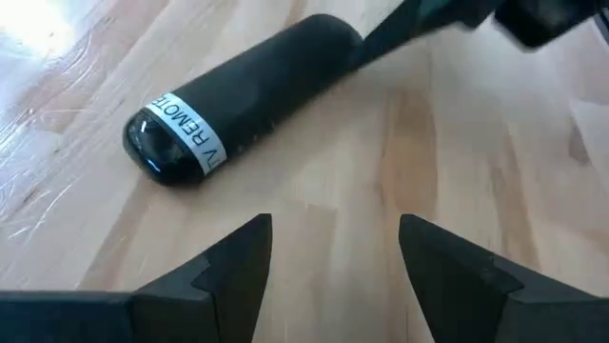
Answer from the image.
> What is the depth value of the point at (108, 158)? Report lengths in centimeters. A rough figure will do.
Approximately 13 cm.
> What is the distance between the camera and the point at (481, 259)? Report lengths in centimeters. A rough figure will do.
Approximately 7 cm.
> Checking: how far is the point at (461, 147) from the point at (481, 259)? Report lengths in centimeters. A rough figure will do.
Approximately 10 cm.
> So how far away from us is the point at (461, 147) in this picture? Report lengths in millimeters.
Approximately 161 mm.
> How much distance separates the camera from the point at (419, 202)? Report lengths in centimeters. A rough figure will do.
Approximately 14 cm.
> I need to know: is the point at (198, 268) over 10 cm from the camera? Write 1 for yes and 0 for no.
0
